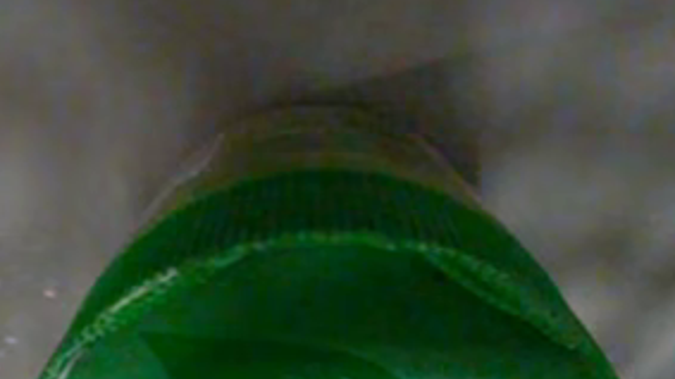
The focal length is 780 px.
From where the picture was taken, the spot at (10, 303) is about 156 mm away.
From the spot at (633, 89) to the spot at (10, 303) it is 130 mm.
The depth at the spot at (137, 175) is 150 mm.
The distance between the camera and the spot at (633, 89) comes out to 148 mm.
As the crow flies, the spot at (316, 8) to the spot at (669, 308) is 93 mm.
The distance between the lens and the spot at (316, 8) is 143 mm.
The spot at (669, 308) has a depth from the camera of 159 mm.
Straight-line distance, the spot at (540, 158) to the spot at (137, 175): 78 mm.
